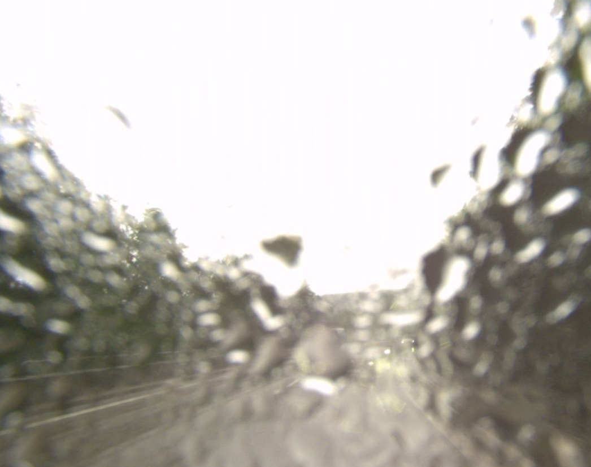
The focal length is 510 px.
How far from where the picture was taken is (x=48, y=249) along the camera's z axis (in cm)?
2771

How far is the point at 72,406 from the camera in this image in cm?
1348

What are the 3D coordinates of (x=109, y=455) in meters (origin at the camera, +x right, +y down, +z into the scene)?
(-2.87, 3.41, 7.65)

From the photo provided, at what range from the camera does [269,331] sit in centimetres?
5793

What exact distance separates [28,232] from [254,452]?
73.0ft

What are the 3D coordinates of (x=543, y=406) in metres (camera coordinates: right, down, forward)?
(3.97, 2.71, 7.56)

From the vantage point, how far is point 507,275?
12.3 metres

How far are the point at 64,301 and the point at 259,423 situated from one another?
2459cm

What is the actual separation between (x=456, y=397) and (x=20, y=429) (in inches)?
389

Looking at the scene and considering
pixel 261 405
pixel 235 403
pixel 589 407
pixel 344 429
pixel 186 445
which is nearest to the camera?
pixel 589 407

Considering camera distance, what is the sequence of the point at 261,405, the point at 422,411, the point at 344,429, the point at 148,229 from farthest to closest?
1. the point at 148,229
2. the point at 261,405
3. the point at 422,411
4. the point at 344,429

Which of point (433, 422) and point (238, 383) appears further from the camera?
point (238, 383)

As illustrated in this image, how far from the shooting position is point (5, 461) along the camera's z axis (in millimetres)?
7620

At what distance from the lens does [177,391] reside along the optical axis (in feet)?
58.2

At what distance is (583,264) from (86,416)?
36.7 ft

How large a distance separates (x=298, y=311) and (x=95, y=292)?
35.8m

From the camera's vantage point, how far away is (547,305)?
888cm

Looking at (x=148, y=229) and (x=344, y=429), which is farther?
(x=148, y=229)

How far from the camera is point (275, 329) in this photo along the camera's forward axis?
2562 inches

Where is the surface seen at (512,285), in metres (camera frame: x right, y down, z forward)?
(5.06, 1.20, 11.65)

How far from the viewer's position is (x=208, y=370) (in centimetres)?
2571

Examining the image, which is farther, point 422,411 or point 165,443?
point 422,411

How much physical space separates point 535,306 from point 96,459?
8.15 meters
